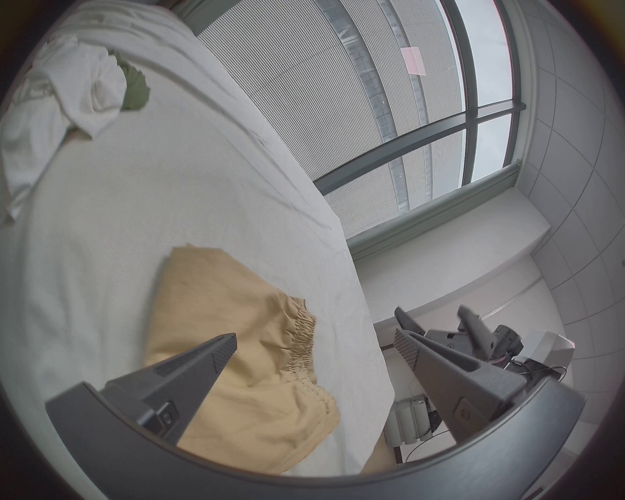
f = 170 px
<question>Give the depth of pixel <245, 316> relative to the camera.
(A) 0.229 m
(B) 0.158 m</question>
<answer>B</answer>
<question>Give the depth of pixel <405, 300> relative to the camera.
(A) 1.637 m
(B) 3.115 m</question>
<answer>A</answer>
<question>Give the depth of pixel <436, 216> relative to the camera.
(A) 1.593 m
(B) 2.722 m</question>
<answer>A</answer>
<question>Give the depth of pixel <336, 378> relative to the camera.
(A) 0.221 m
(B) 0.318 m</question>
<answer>B</answer>
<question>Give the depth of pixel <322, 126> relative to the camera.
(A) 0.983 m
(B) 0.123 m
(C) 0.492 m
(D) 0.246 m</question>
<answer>A</answer>
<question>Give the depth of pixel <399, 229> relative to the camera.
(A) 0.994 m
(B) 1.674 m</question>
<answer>B</answer>
